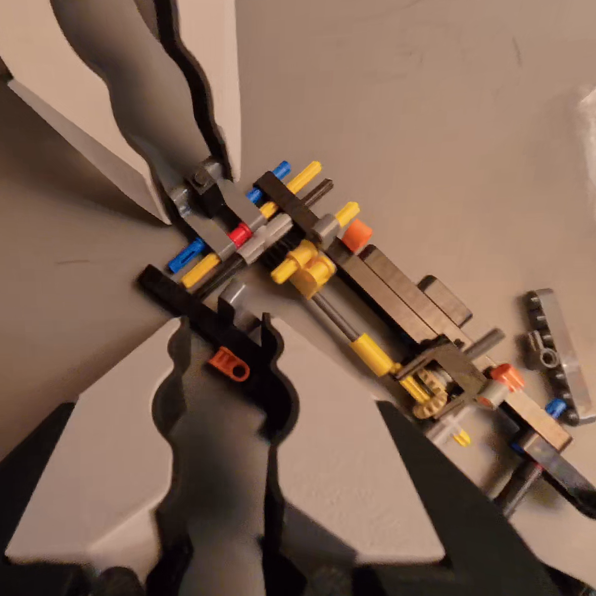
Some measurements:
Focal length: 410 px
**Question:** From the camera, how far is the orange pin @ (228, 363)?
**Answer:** About 0.145 m

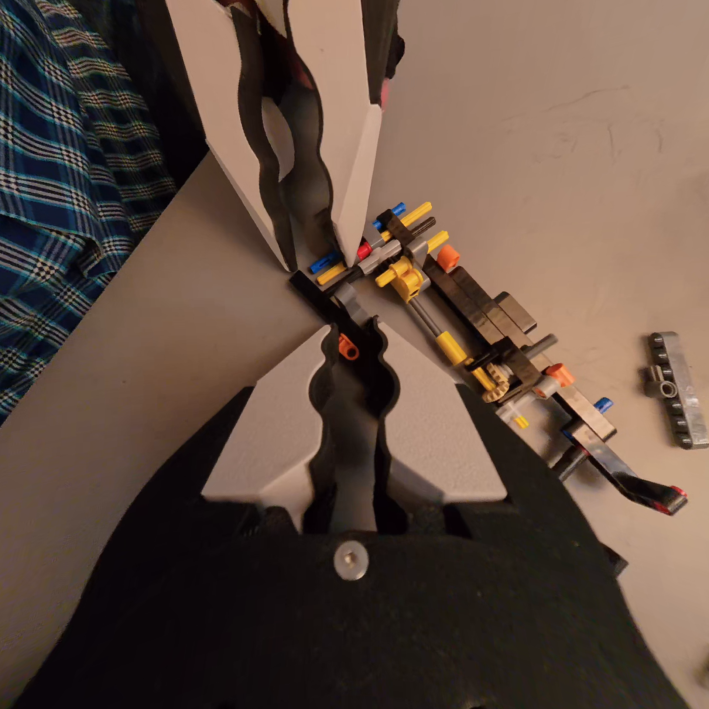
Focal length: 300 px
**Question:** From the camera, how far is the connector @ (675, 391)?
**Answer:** About 0.138 m

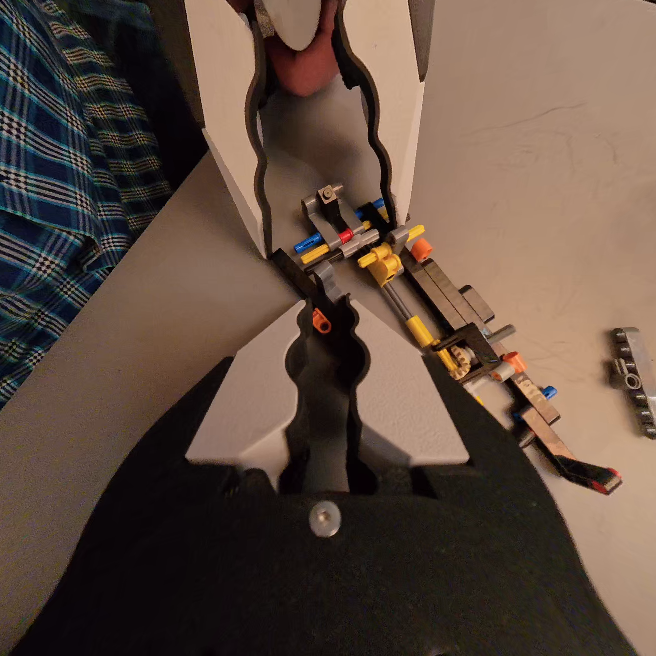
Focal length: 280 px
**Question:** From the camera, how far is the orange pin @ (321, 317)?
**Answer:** About 0.145 m

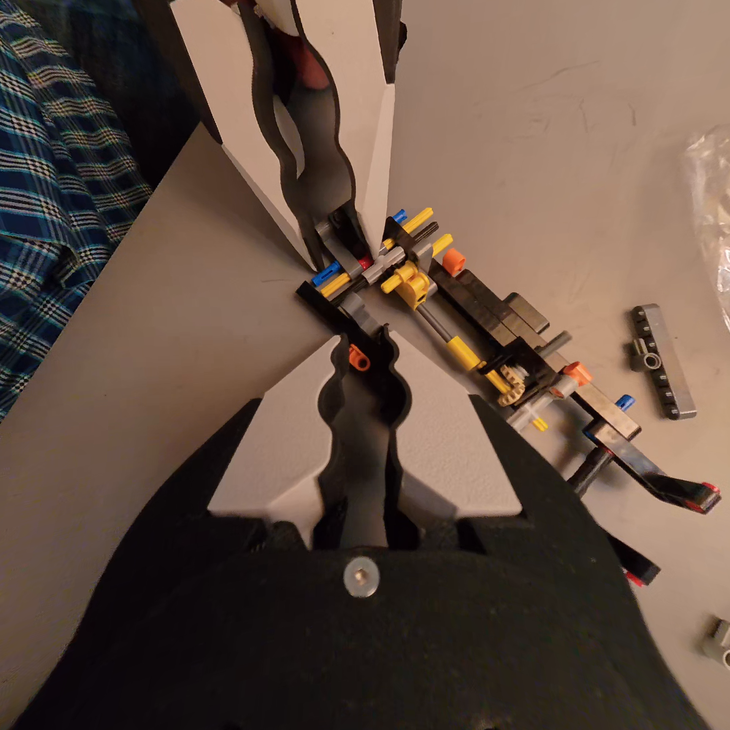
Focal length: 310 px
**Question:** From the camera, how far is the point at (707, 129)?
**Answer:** About 0.171 m

